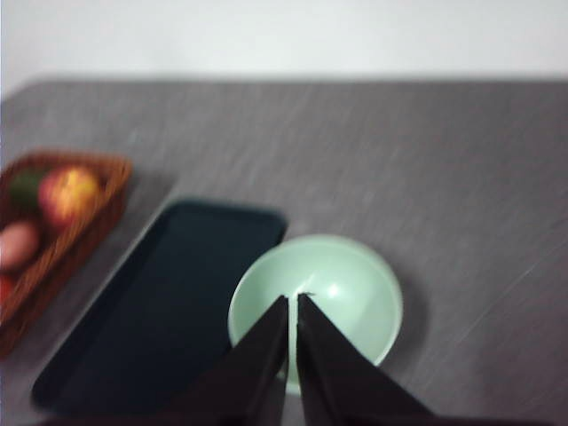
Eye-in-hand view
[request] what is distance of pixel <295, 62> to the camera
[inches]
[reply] It's roughly 26.9 inches from the lens.
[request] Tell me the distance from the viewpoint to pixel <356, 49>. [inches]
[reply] Around 24.8 inches.
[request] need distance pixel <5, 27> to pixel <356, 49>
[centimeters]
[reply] roughly 75.4 centimeters
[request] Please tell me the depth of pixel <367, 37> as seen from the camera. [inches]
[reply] Around 24.1 inches.
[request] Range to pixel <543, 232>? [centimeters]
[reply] 39.3 centimeters, roughly.
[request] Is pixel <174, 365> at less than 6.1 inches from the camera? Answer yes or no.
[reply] No
